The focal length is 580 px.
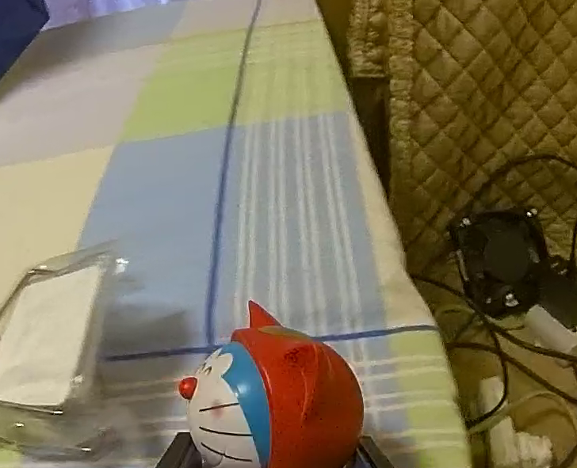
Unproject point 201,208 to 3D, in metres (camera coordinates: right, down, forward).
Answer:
(-0.045, -0.014, 0.307)

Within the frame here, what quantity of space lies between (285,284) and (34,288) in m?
0.108

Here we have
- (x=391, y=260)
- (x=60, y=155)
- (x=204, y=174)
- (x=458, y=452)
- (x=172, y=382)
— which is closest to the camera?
(x=458, y=452)

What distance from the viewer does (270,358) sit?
12.1cm

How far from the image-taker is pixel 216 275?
26.8cm

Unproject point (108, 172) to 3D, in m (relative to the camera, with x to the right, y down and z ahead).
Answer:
(-0.108, -0.039, 0.345)

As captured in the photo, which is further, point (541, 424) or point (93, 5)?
point (93, 5)

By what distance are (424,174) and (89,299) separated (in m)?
0.473

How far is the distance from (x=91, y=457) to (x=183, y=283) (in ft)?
0.304

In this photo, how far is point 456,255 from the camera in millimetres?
661

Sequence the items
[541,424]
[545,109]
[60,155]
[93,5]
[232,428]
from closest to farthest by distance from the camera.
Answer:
[232,428] → [60,155] → [541,424] → [545,109] → [93,5]

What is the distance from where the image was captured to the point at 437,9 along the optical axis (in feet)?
1.737

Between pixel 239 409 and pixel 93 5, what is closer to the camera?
pixel 239 409

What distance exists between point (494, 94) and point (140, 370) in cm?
48.4

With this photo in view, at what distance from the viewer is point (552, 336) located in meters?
0.581

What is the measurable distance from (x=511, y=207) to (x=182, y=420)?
55.1 centimetres

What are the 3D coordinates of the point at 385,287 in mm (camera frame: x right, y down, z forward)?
(42, 23, 252)

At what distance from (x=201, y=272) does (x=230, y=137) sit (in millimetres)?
115

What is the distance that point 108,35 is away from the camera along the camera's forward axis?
0.534 metres

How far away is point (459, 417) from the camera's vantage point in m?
0.203

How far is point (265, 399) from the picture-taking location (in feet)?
0.380

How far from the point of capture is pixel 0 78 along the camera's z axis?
0.496 meters

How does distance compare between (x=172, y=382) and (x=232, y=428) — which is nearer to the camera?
(x=232, y=428)
